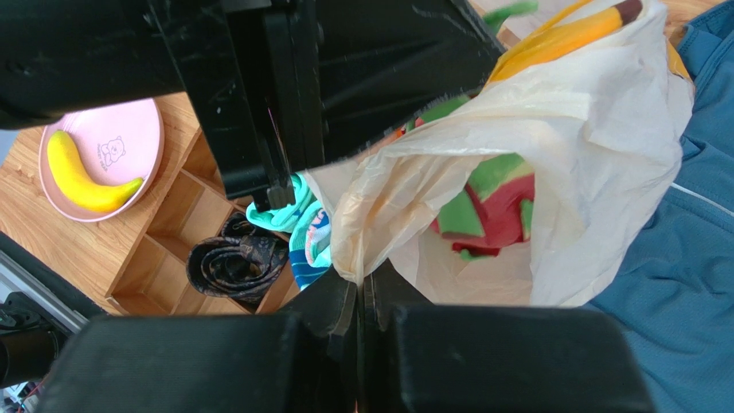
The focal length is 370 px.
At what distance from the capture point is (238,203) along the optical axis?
39.5 cm

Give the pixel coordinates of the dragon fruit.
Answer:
[491,207]

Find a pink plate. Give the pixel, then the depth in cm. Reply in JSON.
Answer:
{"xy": [129, 138], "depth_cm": 49.3}

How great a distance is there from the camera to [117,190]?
46.8cm

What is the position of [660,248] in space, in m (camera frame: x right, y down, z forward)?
(0.252, 0.036, 0.310)

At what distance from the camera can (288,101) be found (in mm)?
82

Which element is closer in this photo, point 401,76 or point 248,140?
point 248,140

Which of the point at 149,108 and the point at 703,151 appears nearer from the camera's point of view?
the point at 703,151

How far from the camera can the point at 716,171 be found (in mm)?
302

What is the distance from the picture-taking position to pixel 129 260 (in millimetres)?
417

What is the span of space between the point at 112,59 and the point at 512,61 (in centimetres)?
11.4

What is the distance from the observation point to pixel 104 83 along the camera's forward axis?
0.073 m

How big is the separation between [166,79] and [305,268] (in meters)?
0.267

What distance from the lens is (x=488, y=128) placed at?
10.8 centimetres

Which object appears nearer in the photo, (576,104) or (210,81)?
(210,81)

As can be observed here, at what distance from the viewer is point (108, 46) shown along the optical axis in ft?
0.219

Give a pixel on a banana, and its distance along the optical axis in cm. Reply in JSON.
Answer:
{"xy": [81, 176], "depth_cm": 48.4}

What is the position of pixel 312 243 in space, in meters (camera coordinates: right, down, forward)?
(-0.044, 0.034, 0.328)

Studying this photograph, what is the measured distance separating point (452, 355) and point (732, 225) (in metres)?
0.390

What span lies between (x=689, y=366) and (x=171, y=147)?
22.79 inches
